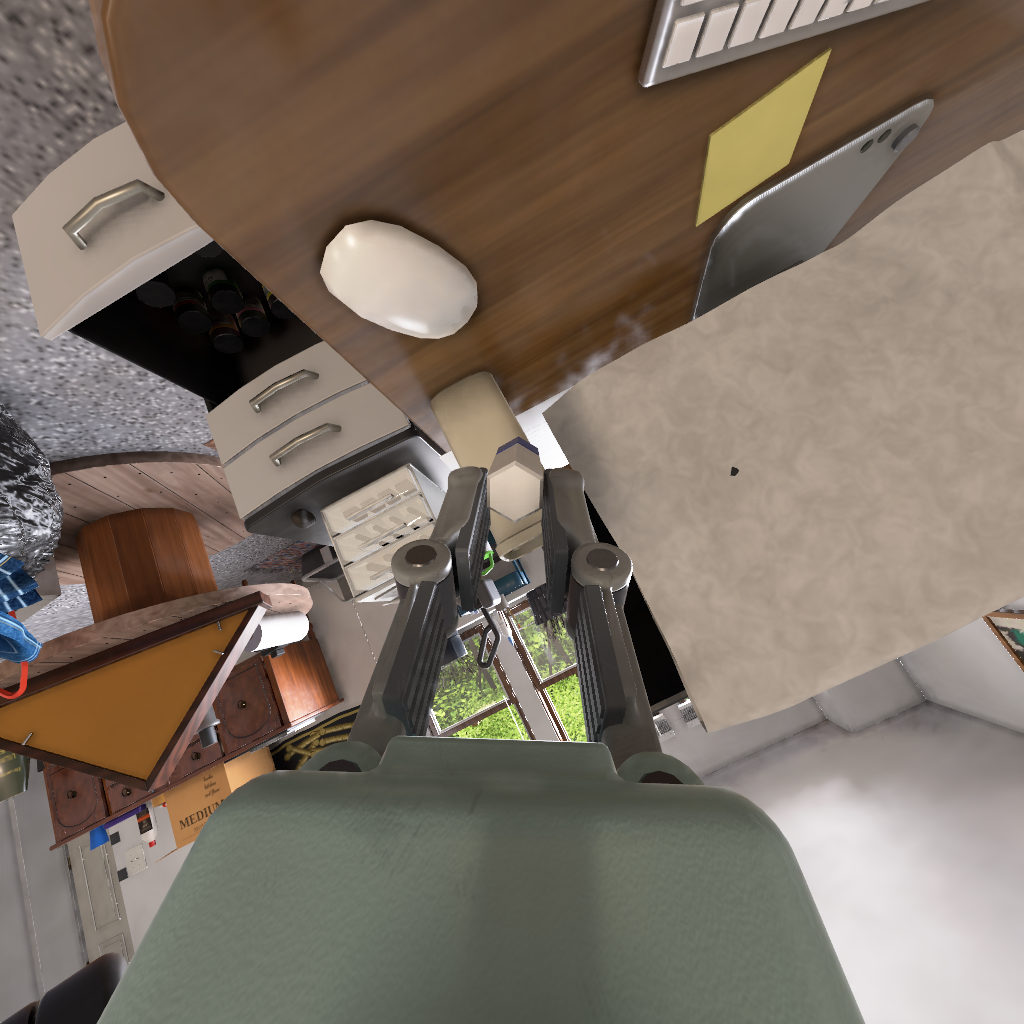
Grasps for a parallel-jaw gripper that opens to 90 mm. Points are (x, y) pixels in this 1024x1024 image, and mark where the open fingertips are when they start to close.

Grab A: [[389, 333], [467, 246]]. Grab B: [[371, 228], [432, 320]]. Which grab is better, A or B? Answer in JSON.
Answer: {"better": "A", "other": "too_narrow"}

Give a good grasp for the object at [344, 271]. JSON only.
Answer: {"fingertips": [[375, 329], [443, 224]]}

